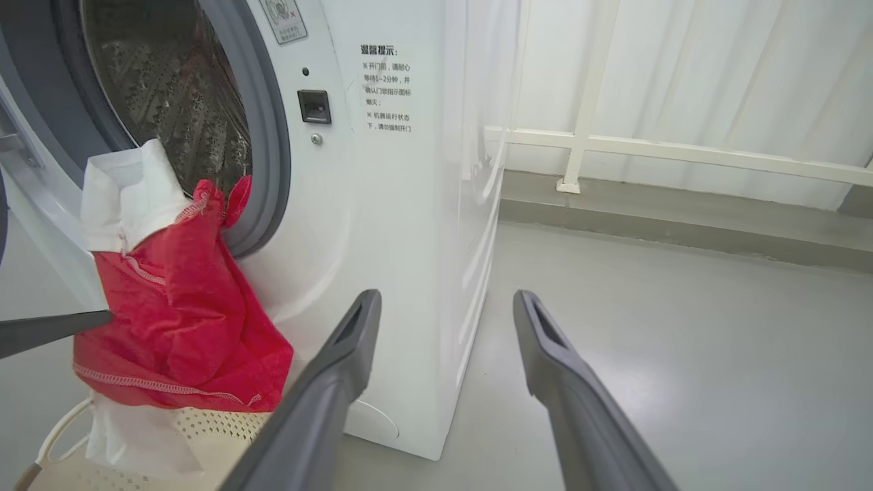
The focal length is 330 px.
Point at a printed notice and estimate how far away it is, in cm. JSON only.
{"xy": [386, 70], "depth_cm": 19.3}
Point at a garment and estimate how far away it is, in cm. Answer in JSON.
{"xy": [192, 350], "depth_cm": 32.6}
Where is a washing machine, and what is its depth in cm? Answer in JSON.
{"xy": [392, 219], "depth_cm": 25.0}
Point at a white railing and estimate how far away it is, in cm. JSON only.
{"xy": [583, 142], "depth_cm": 105.1}
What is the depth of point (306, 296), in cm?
34.7
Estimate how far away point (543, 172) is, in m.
1.229
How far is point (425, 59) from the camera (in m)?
0.184
